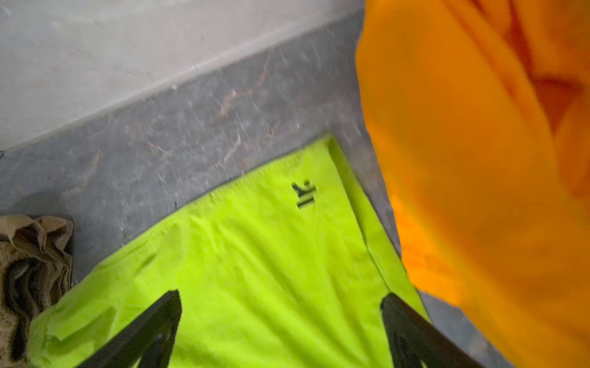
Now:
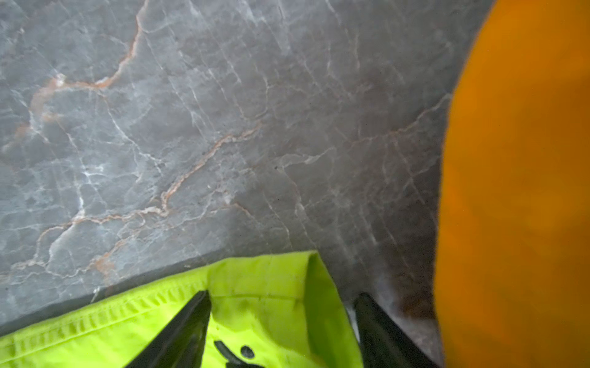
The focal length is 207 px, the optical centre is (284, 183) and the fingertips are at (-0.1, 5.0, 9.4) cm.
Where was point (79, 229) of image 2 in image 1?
[237, 148]
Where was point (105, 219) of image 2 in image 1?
[248, 142]
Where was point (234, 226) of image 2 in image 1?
[301, 136]
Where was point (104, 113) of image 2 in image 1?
[250, 101]
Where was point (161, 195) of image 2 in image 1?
[271, 129]
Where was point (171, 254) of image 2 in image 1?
[274, 152]
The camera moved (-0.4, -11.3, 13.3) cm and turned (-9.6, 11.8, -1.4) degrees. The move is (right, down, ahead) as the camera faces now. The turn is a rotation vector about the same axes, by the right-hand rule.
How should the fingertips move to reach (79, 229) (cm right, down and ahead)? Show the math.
Same point in image 1: (237, 148)
Lens distortion: small
Without the rotation = (237, 148) rotated by (9.6, -11.8, 1.4) degrees = (187, 105)
Parallax in y = 105 − 229 = -124 px
Pixels from centre = 105 − 183 = -78 px
Depth = (focal length × move down − pixels from centre × move ahead) ÷ parallax = (207 × (-11.3) − (-78) × 13.3) ÷ (-124) = (-2339.1 − (-1037.4)) ÷ (-124) = -1301.7 ÷ (-124) = 10.5 cm
Right of the camera = (x − centre x) × depth ÷ focal length = (79 − 284) × 10.5 ÷ 207 = -10.4 cm
Down from the camera = (y − centre y) × depth ÷ focal length = (229 − 183) × 10.5 ÷ 207 = 2.3 cm
Offset = (right, down, depth) − fingertips = (-10.4, 2.3, 10.5) − (-0.1, 5.0, 9.4) = (-10.3, -2.7, 1.1) cm
Between the fingers? no
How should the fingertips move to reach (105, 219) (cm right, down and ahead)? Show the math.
Same point in image 1: (248, 142)
Lens distortion: small
Without the rotation = (248, 142) rotated by (9.6, -11.8, 1.4) degrees = (200, 99)
Parallax in y = 99 − 219 = -120 px
Pixels from centre = 99 − 183 = -84 px
Depth = (focal length × move down − pixels from centre × move ahead) ÷ parallax = (207 × (-11.3) − (-84) × 13.3) ÷ (-120) = (-2339.1 − (-1117.2)) ÷ (-120) = -1221.9 ÷ (-120) = 10.2 cm
Right of the camera = (x − centre x) × depth ÷ focal length = (105 − 284) × 10.2 ÷ 207 = -8.8 cm
Down from the camera = (y − centre y) × depth ÷ focal length = (219 − 183) × 10.2 ÷ 207 = 1.8 cm
Offset = (right, down, depth) − fingertips = (-8.8, 1.8, 10.2) − (-0.1, 5.0, 9.4) = (-8.7, -3.2, 0.8) cm
Between the fingers? no
